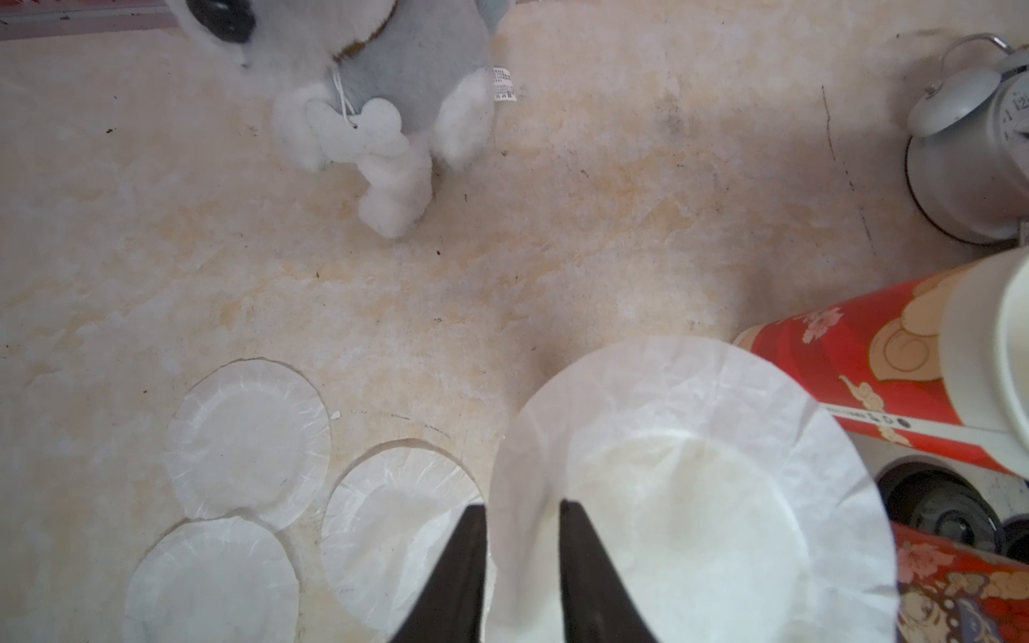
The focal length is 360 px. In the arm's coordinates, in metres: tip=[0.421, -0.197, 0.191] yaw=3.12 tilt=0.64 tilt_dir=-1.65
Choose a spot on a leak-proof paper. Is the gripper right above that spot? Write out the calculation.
Leak-proof paper: pixel (696, 491)
Going straight down, the gripper lands at: (519, 512)
Gap right in the picture ≈ 0.053 m
Gap up in the picture ≈ 0.004 m
Picture right, in the arm's axes = (cos(yaw), sin(yaw)) = (cos(3.12), sin(3.12)) = (-1.000, 0.022)
Picture up, in the arm's axes = (-sin(yaw), cos(yaw)) = (-0.022, -1.000)
Move = gap right × picture right + gap up × picture up = 0.053 × (-1.000, 0.022) + 0.004 × (-0.022, -1.000) = (-0.053, -0.003) m
Target = tip + move = (0.421, -0.197) + (-0.053, -0.003) = (0.368, -0.200) m
Length of the move = √((-0.053)² + (-0.003)²) = 0.053 m
Lined up (within 0.02 m)? 0.053 ≥ 0.02, so no
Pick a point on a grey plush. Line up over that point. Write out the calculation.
Grey plush: pixel (389, 83)
Going straight down, the gripper lands at: (519, 512)
Gap right in the picture ≈ -0.067 m
Gap up in the picture ≈ 0.182 m
Picture right, in the arm's axes = (cos(yaw), sin(yaw)) = (cos(3.12), sin(3.12)) = (-1.000, 0.022)
Picture up, in the arm's axes = (-sin(yaw), cos(yaw)) = (-0.022, -1.000)
Move = gap right × picture right + gap up × picture up = -0.067 × (-1.000, 0.022) + 0.182 × (-0.022, -1.000) = (0.063, -0.183) m
Target = tip + move = (0.421, -0.197) + (0.063, -0.183) = (0.484, -0.380) m
Length of the move = √(0.063² + (-0.183)²) = 0.194 m
Lined up before the move (within 0.02 m)? 0.194 ≥ 0.02, so no
